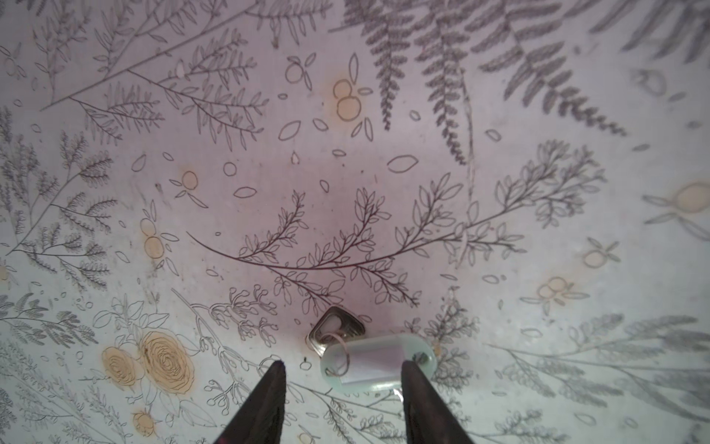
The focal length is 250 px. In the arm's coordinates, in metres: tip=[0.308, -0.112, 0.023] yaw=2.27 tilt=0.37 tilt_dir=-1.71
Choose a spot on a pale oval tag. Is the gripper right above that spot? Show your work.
Pale oval tag: pixel (378, 363)
Where the gripper would land: (348, 359)
Gap right in the image ~ 0.012 m
Gap up in the image ~ 0.000 m
Image right, in the arm's axes = (cos(yaw), sin(yaw)) = (cos(2.27), sin(2.27)) = (-0.644, 0.765)
Image up, in the arm's axes = (-sin(yaw), cos(yaw)) = (-0.765, -0.644)
Move = gap right * image right + gap up * image up = 0.012 * (-0.644, 0.765) + 0.000 * (-0.765, -0.644) = (-0.008, 0.009) m
Goal = tip + move = (0.308, -0.112) + (-0.008, 0.009) = (0.300, -0.103) m
Length of the move = sqrt((-0.008)**2 + 0.009**2) = 0.012 m
Lined up (within 0.02 m)? 0.012 < 0.02, so yes
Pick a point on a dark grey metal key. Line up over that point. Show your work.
Dark grey metal key: pixel (337, 326)
Where the gripper would land: (348, 359)
Gap right in the image ~ -0.007 m
Gap up in the image ~ 0.009 m
Image right, in the arm's axes = (cos(yaw), sin(yaw)) = (cos(2.27), sin(2.27)) = (-0.644, 0.765)
Image up, in the arm's axes = (-sin(yaw), cos(yaw)) = (-0.765, -0.644)
Move = gap right * image right + gap up * image up = -0.007 * (-0.644, 0.765) + 0.009 * (-0.765, -0.644) = (-0.002, -0.011) m
Goal = tip + move = (0.308, -0.112) + (-0.002, -0.011) = (0.306, -0.123) m
Length of the move = sqrt((-0.002)**2 + (-0.011)**2) = 0.011 m
Lined up before moving (within 0.02 m)? 0.011 < 0.02, so yes
